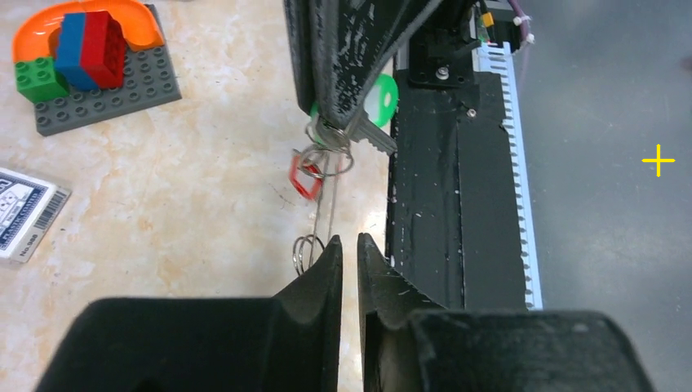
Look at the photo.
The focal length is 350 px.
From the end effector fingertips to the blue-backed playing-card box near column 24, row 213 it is 291 mm.
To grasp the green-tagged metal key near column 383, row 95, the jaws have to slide right.
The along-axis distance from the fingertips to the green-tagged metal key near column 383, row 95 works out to 39 mm.
